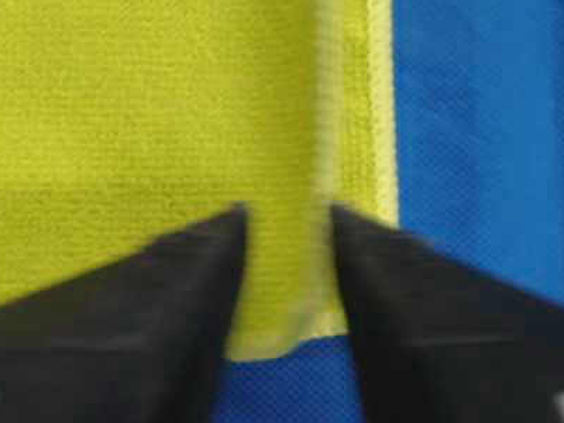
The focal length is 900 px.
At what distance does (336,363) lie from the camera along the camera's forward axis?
0.594 ft

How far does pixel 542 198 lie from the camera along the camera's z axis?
180 millimetres

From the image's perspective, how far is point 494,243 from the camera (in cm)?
17.8

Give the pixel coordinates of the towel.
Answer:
[61,31]

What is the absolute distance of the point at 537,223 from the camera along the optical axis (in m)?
0.18

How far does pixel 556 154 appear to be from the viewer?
182 millimetres

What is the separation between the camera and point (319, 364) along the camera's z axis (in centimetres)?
18.1

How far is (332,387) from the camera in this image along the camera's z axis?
17.8cm

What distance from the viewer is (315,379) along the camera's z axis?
17.9cm
